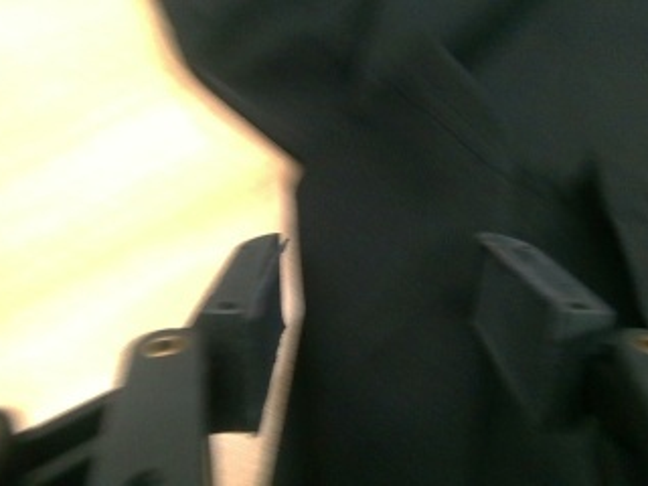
The spot at (237, 213) is it farther from camera than the spot at (391, 393)? (yes/no) -> yes
Depth of the spot at (513, 179) from the viewer? -> 6.0 in
Taking 4 in as the threshold, is the spot at (25, 329) beyond it from the camera? (yes/no) -> yes
